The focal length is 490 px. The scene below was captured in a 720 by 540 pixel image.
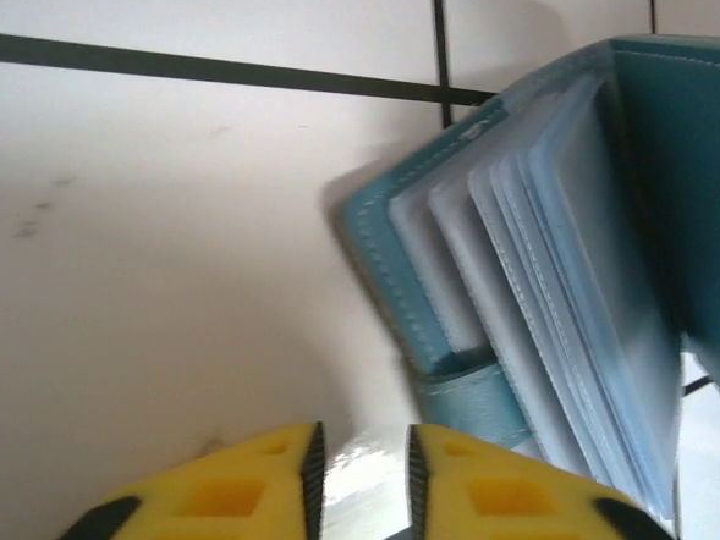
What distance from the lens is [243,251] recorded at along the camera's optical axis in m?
0.088

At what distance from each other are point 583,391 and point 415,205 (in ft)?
0.169

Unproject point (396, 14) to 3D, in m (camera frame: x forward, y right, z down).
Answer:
(0.106, 0.008, -0.057)

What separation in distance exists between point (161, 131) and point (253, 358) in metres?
0.043

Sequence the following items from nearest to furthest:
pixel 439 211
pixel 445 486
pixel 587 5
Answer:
pixel 445 486, pixel 439 211, pixel 587 5

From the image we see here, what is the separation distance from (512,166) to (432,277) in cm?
2.5

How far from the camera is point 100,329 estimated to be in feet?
0.249

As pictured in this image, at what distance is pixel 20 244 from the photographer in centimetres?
7.0

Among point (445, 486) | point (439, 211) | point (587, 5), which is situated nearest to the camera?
point (445, 486)

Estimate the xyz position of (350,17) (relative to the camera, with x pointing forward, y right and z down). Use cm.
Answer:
(10.0, -0.2, -5.2)

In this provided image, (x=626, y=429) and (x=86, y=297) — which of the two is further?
(x=626, y=429)

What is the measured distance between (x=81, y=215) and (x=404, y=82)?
0.233 feet

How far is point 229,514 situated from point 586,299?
7.2 centimetres

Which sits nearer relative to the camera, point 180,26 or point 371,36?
point 180,26

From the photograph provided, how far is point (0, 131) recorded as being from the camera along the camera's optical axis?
0.069 m

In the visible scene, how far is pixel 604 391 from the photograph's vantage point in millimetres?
98

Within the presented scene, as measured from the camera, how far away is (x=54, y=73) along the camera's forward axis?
0.237ft

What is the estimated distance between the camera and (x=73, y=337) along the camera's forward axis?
74 mm

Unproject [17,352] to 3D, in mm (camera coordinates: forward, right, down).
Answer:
(70, -50, 12)

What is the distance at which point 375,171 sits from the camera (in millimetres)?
104

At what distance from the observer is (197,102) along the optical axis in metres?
0.084

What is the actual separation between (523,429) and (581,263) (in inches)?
1.56
